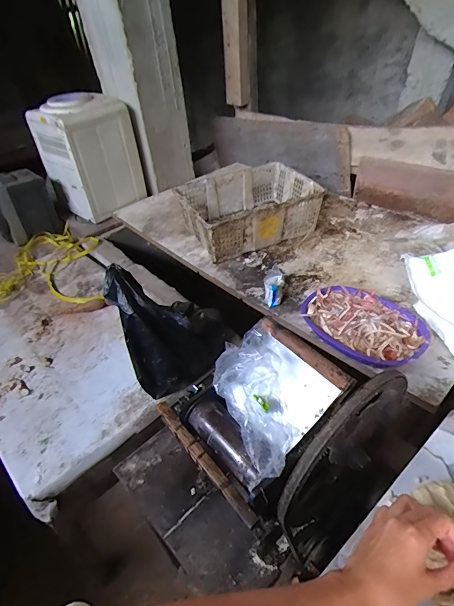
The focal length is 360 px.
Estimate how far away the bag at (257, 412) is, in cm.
53.4
